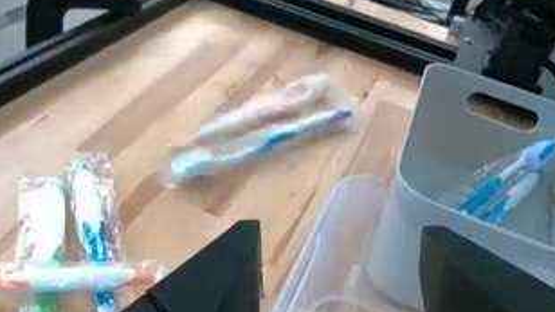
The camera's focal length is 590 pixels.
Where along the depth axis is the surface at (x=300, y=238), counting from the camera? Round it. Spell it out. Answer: Fifteen inches.
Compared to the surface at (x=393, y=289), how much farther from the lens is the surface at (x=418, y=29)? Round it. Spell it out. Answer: Sixteen inches.
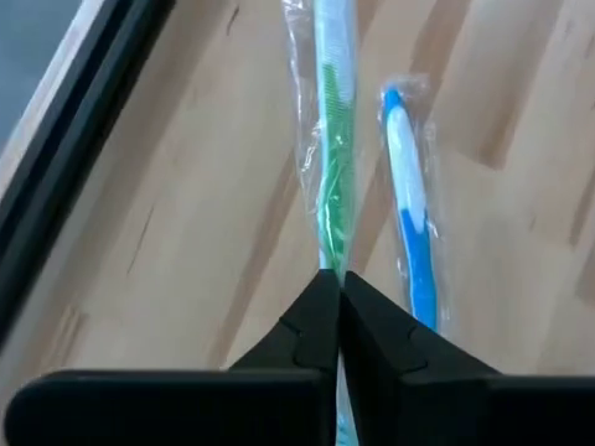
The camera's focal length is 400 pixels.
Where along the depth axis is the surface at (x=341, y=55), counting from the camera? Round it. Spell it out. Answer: Five inches.
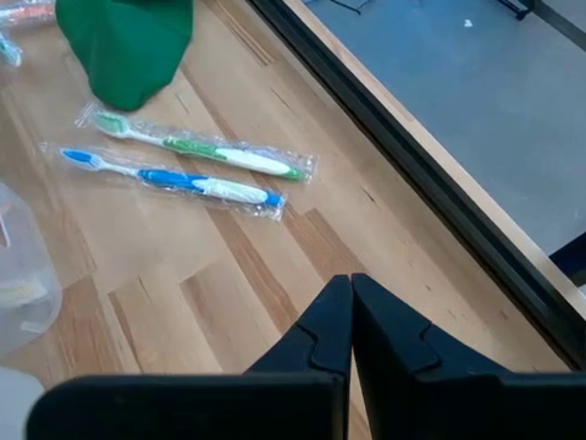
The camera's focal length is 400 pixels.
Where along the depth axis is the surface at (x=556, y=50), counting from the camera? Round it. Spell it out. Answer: Fifty-seven inches.
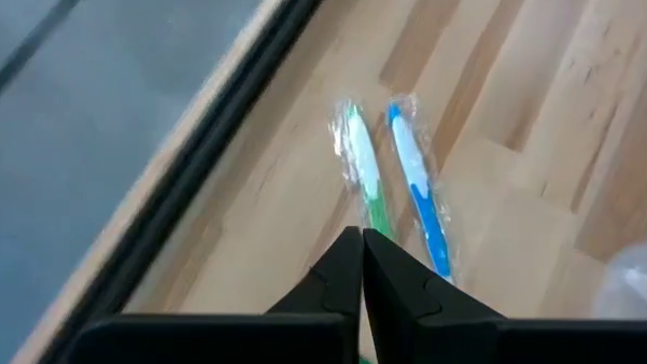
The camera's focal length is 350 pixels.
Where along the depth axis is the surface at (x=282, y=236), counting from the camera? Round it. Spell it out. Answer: Nine inches.
